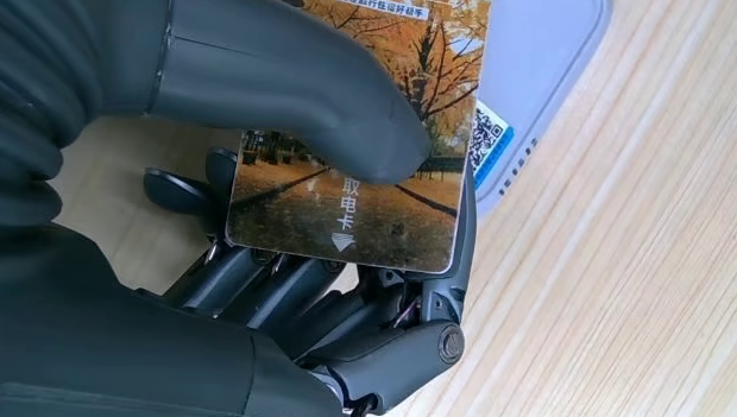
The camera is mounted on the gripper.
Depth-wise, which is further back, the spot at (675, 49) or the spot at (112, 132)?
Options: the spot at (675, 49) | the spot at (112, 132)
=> the spot at (675, 49)
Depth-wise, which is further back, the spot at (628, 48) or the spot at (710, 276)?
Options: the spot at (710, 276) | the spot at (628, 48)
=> the spot at (710, 276)
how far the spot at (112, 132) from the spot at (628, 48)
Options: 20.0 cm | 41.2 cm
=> 20.0 cm
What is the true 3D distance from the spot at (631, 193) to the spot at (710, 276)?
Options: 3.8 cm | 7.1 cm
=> 7.1 cm
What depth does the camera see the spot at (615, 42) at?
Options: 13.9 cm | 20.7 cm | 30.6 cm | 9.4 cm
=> 20.7 cm
